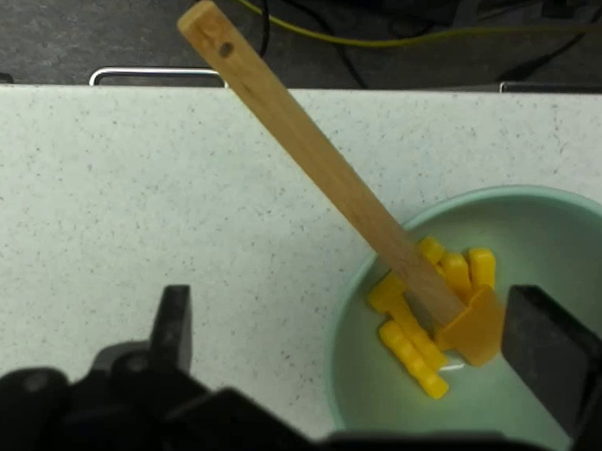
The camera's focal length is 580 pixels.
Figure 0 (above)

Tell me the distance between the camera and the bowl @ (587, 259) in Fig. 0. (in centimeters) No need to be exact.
34 centimetres
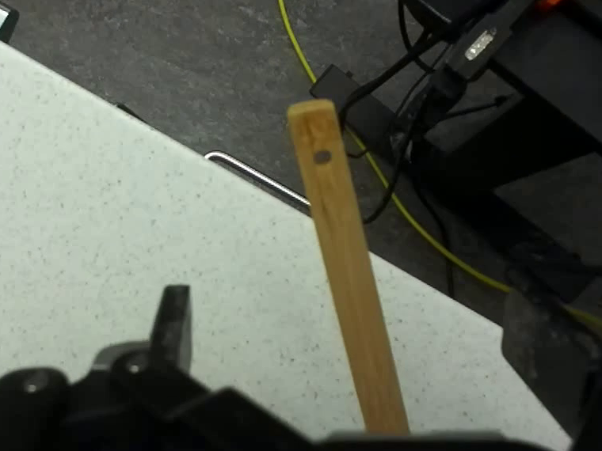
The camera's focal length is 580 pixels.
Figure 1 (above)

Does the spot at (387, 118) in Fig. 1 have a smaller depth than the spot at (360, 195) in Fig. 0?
no
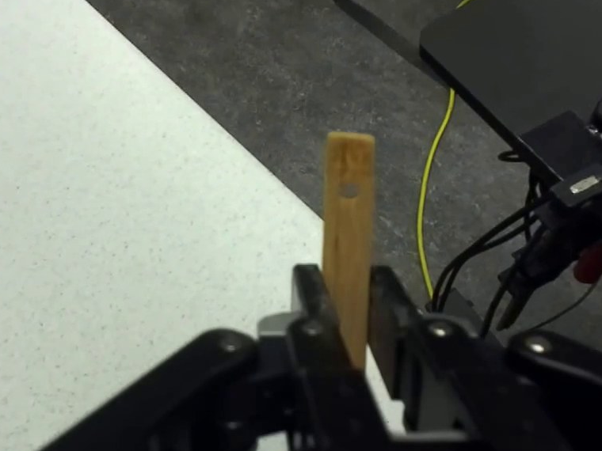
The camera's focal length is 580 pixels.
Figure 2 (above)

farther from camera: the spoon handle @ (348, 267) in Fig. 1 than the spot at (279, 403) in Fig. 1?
no
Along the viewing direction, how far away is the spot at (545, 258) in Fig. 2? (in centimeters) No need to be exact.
43 centimetres
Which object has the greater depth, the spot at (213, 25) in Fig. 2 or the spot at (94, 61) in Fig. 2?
the spot at (213, 25) in Fig. 2
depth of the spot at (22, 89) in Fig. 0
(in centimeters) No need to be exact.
32 centimetres
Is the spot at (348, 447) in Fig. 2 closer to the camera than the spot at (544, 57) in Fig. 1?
yes
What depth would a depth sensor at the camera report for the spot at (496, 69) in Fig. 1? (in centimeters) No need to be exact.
37 centimetres
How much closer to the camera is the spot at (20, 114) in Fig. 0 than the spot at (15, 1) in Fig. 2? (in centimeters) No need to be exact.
23 centimetres
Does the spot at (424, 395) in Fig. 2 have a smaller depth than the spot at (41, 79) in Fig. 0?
yes
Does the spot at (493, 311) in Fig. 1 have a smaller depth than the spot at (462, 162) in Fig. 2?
yes
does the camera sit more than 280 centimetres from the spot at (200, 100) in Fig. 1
no
